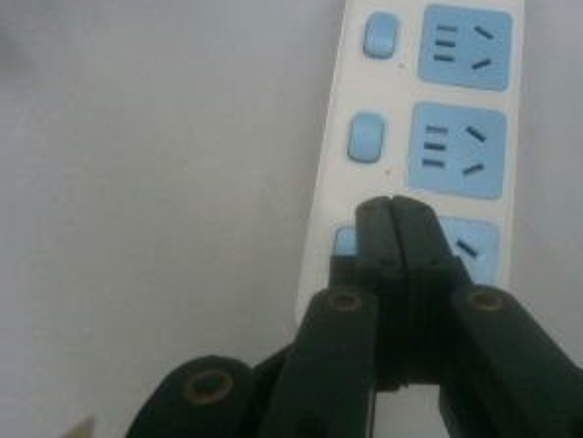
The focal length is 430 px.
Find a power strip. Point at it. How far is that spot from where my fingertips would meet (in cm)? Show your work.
Where the fingertips would meet: pixel (386, 227), depth: about 11.2 cm
Power strip: pixel (421, 130), depth: about 15.6 cm
Ahead = object depth - fingertip depth = 15.6 - 11.2 = 4.4 cm
Right of the fingertips: about 1.6 cm
Down from the fingertips: about -3.3 cm
Distance = sqrt(ahead^2 + right^2 + down^2) = sqrt(4.4^2 + 1.6^2 + (-3.3)^2) = 5.7 cm
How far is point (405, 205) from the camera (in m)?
0.12
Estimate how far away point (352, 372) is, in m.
0.06
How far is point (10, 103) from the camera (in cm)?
18.9
